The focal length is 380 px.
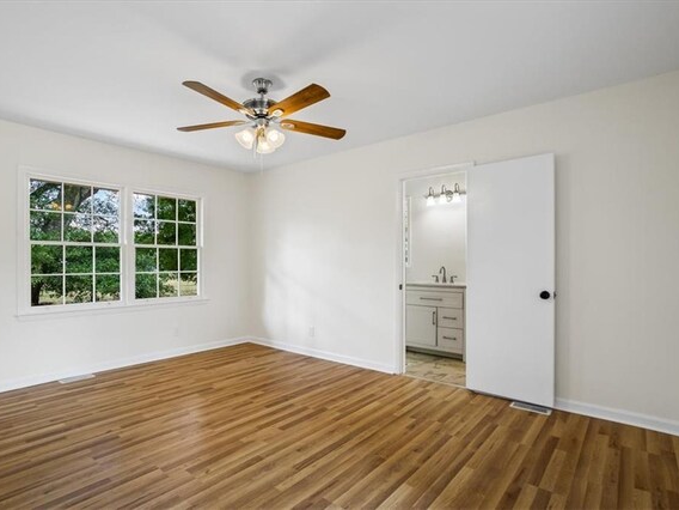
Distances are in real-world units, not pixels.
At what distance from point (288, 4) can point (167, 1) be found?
639 millimetres

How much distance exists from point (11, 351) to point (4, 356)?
0.07 metres

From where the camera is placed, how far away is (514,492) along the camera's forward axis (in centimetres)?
210

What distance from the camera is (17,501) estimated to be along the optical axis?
1.99 m

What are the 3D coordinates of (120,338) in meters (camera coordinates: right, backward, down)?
(-2.61, -4.50, 0.99)

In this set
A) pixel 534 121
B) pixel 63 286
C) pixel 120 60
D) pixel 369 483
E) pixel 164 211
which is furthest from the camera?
pixel 164 211

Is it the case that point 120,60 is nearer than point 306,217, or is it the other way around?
point 120,60

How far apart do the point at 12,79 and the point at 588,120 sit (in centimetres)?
450

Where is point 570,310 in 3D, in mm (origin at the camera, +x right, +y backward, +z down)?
(1917, -3234, 461)

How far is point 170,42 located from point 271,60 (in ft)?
2.09

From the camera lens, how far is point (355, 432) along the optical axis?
9.24 ft

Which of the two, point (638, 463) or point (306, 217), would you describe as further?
point (306, 217)

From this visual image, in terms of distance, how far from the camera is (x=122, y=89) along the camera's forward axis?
3.00m

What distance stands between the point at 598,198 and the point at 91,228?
5.09 m

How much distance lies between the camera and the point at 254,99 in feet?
9.69

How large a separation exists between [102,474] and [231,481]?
79 centimetres

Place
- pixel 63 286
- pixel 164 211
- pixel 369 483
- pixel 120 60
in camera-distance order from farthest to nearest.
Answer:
pixel 164 211, pixel 63 286, pixel 120 60, pixel 369 483

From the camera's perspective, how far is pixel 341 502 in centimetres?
201

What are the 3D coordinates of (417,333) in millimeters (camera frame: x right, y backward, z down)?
(1063, -5264, 1067)

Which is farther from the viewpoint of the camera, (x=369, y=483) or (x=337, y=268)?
(x=337, y=268)

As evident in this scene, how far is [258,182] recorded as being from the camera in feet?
19.3

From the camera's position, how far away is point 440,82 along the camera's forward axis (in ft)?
9.72

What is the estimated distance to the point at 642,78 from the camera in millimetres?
2919
